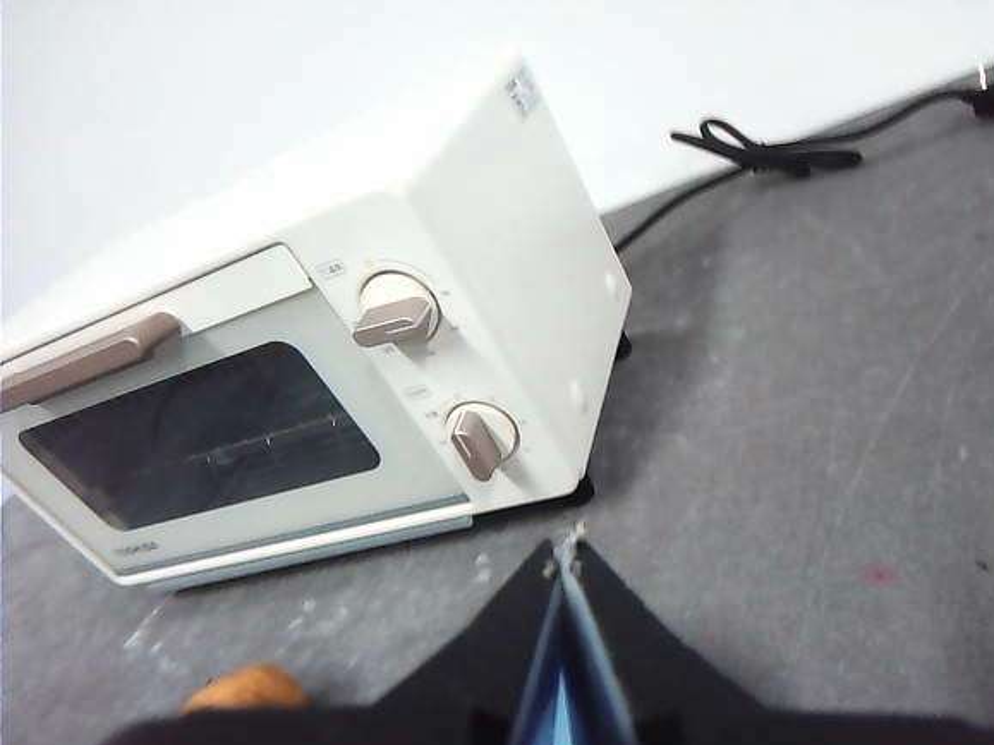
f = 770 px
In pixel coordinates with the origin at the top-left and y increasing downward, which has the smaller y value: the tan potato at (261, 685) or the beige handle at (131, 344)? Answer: the beige handle
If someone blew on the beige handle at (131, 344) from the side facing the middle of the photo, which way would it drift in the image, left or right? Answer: left
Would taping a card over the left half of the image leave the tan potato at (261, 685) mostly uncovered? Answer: no
